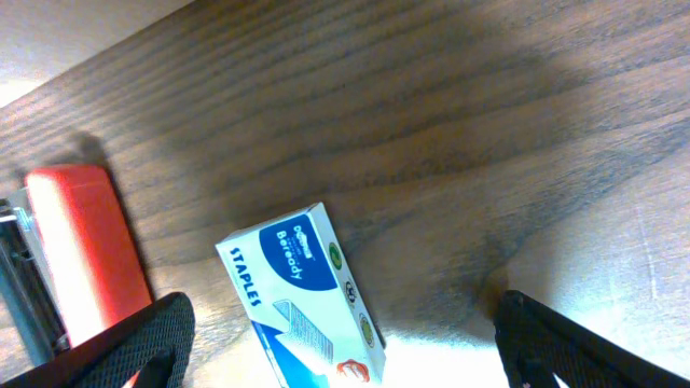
Camera frame vertical offset sign from the tool axis for the box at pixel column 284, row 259: up
the box sideways distance from gripper: 15 millimeters left
